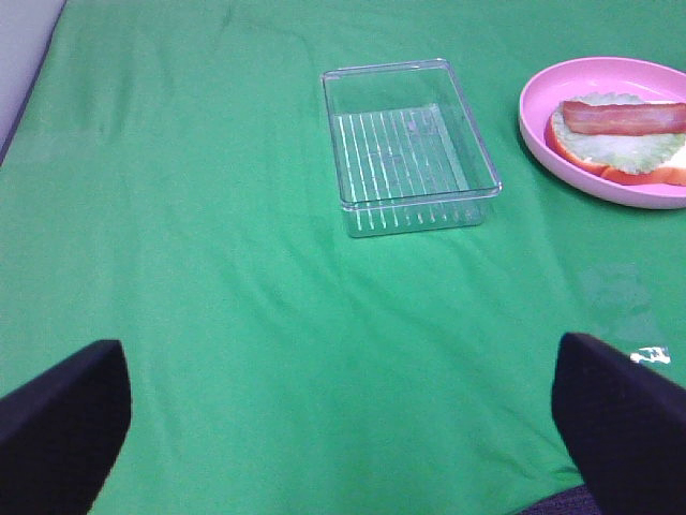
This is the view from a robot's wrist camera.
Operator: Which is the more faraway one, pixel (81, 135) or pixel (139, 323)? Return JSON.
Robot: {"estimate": "pixel (81, 135)"}
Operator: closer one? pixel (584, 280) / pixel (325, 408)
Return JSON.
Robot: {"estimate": "pixel (325, 408)"}
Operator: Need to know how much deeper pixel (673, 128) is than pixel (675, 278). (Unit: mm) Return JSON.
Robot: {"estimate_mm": 69}
